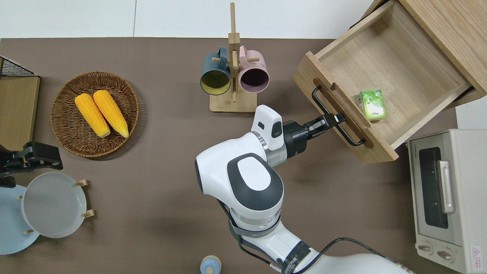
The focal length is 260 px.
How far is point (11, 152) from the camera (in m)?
0.420
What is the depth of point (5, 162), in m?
0.406
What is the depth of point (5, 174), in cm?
43.0
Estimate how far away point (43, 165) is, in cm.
46.9
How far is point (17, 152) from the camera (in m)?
0.429
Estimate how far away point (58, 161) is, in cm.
47.7
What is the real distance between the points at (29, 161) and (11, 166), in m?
0.032
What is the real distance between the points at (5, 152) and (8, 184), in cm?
13.1
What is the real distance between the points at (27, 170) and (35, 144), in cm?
5.5
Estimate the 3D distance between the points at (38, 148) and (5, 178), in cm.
13.4
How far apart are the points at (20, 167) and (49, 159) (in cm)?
4.3
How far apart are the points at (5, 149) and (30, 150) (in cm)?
3.2
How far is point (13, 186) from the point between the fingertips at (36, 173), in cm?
4.4
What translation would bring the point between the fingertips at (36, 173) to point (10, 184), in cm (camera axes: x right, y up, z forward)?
-3.7, -1.8, -1.6
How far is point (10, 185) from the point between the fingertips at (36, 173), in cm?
4.4
